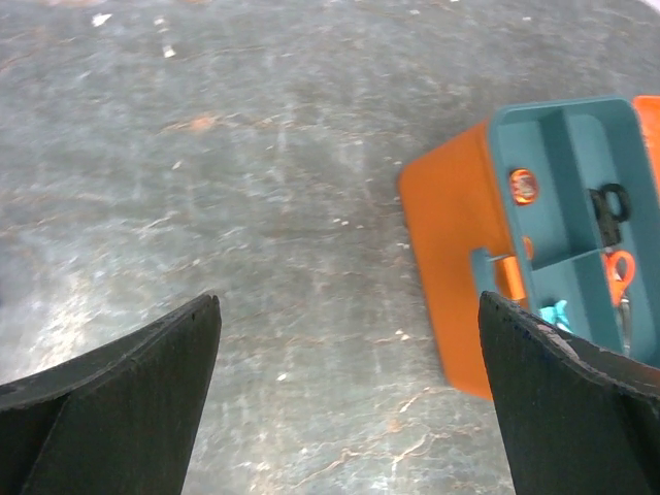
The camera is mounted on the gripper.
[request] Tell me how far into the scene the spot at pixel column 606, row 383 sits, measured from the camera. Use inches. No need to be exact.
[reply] Approximately 3 inches.
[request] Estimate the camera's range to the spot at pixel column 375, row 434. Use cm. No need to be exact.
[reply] Around 36 centimetres.
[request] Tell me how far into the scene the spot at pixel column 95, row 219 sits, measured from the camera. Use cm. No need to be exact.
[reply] Approximately 31 centimetres.
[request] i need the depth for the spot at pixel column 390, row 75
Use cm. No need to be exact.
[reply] It's roughly 40 centimetres from the lens.
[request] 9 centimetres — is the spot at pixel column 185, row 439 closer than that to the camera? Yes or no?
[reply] No
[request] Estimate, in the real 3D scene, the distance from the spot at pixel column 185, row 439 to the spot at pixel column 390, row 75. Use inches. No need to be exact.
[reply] Approximately 14 inches.
